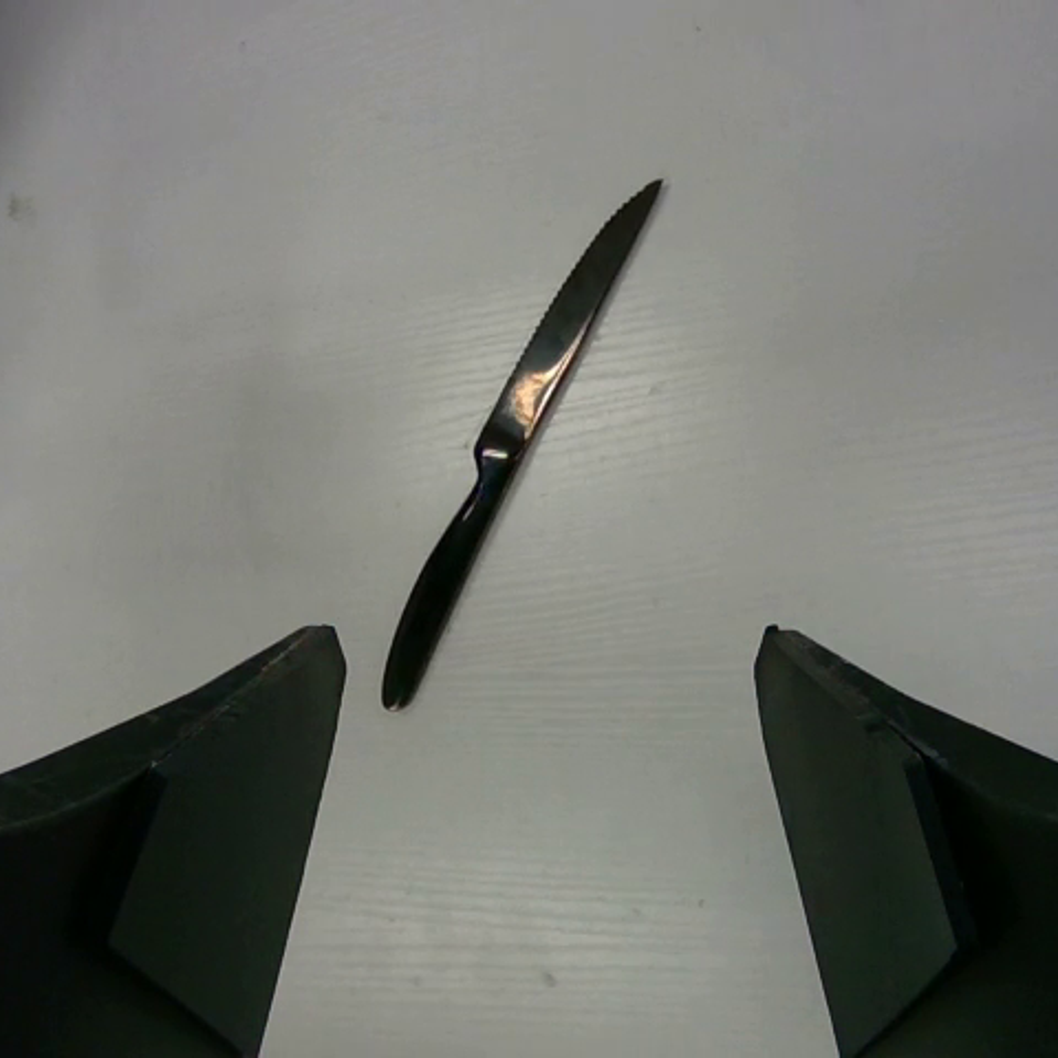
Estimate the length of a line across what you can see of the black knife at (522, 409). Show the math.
Real span ~ 20.3 cm
Edges: (381, 697), (624, 202)
Span in the image = sqrt((624 - 381)**2 + (697 - 202)**2) = 551 px
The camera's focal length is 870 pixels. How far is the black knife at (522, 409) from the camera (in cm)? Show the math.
Depth = focal length * real span / span in the image = 870 * 20.3 / 551 = 32.1 cm
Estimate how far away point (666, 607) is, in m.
0.298
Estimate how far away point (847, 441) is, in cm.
28.1
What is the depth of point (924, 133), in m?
0.278
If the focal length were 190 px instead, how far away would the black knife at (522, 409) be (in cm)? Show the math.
Depth = focal length * real span / span in the image = 190 * 20.3 / 551 = 7.0 cm
